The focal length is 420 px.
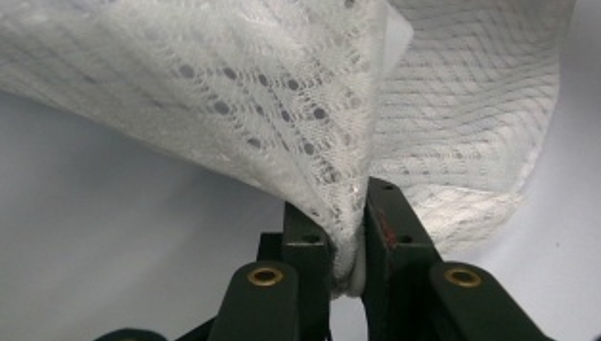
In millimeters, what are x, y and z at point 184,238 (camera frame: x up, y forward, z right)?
(-23, 138, -39)

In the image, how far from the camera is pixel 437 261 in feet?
0.238

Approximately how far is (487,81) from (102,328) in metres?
0.161

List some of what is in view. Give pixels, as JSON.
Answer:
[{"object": "cloth", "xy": [276, 77]}]

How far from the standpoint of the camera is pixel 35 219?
5.17 inches

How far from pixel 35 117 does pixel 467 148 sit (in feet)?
0.484

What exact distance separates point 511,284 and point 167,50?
142mm

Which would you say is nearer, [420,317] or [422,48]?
[420,317]

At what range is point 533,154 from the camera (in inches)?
6.49

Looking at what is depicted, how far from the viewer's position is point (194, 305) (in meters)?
0.132

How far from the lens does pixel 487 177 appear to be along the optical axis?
144mm

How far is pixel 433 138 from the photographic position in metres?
0.147

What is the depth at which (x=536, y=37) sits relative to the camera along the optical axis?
0.170 metres

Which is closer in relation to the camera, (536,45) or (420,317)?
(420,317)

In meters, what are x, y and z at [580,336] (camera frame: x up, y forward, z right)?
(-0.062, 0.151, 0.104)

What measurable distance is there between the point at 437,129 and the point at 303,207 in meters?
0.085

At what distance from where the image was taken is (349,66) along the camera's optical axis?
0.083m

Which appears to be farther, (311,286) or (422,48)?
(422,48)
